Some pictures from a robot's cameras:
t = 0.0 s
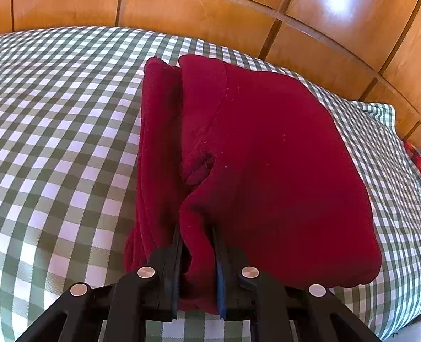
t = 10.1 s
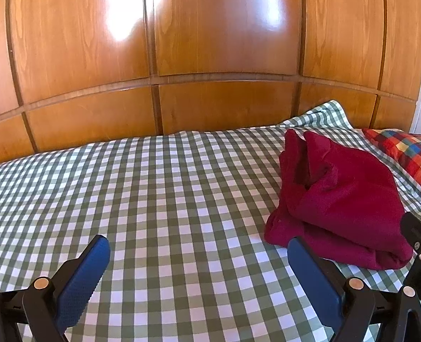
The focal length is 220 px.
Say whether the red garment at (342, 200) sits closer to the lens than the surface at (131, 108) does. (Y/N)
Y

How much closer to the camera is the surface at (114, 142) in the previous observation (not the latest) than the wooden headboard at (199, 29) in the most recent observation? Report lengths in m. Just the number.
0.222

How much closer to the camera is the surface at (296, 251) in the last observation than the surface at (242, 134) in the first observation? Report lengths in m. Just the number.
0.031

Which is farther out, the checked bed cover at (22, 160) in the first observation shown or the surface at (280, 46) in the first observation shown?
surface at (280, 46) in the first observation shown

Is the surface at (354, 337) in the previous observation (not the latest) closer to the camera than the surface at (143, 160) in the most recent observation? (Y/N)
Y

